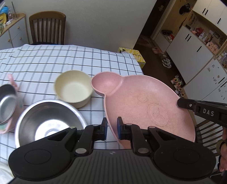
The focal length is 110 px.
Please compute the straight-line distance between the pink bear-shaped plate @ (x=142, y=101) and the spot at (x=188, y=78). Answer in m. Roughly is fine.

1.93 metres

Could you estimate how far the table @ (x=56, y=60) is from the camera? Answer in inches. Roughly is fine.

15 inches

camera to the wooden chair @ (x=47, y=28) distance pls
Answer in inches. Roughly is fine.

31 inches

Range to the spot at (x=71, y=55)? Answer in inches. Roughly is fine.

16 inches

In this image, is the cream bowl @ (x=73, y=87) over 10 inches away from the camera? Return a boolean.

true

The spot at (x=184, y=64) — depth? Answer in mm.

1632 millimetres

